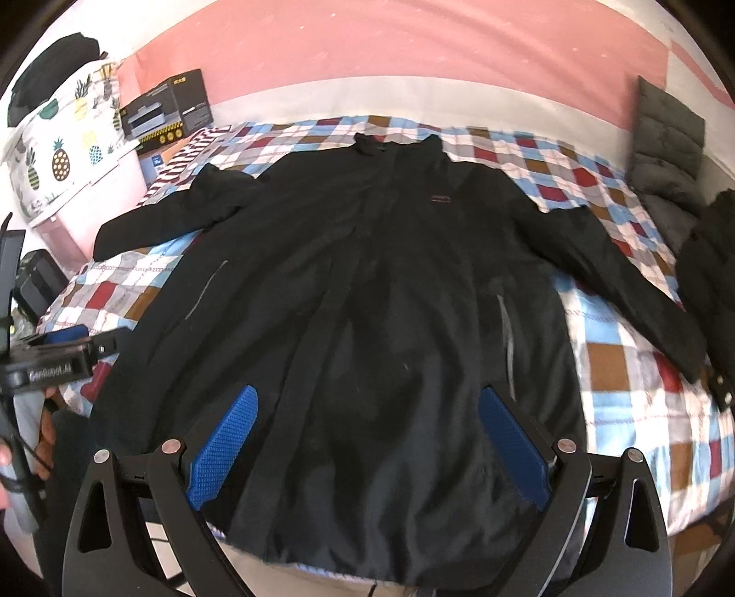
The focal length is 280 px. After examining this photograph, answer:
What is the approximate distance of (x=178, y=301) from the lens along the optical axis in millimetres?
298

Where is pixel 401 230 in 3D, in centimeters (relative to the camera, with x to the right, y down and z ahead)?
(4.7, -10.6, 36.6)

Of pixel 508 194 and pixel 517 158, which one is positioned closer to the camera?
pixel 508 194

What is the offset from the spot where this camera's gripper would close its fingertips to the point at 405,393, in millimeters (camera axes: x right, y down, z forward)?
(30, 29, 86)

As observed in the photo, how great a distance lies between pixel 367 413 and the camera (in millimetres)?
205

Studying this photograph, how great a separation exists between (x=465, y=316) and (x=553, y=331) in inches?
4.26

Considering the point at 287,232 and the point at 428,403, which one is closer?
the point at 428,403

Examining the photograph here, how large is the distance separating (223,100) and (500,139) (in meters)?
0.976

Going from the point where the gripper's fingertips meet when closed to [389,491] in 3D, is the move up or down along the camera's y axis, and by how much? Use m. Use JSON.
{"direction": "down", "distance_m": 0.087}

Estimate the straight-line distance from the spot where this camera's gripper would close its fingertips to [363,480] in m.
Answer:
0.088

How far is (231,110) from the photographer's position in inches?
30.46

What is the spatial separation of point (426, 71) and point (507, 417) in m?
0.906

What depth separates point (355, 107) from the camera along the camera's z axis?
0.733 metres

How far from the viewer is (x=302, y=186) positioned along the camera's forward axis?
449mm

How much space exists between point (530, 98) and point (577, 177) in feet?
0.929

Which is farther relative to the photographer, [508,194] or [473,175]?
[473,175]

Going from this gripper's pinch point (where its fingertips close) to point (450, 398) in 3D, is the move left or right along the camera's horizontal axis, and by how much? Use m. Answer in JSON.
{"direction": "right", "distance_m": 0.069}

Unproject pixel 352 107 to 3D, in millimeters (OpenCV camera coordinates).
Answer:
(-44, -646, 737)

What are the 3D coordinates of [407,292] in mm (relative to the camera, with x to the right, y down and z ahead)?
(41, -17, 280)

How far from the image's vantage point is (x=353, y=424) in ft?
0.655

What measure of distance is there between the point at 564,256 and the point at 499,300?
0.451 feet

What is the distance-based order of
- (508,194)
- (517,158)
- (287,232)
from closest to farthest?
1. (287,232)
2. (508,194)
3. (517,158)

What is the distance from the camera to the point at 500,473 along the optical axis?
0.180m

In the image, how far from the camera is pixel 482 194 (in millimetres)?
415

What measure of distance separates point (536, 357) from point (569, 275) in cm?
17.5

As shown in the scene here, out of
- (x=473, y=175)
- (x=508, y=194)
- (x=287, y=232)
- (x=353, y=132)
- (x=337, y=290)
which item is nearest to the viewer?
(x=337, y=290)

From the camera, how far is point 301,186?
45.0cm
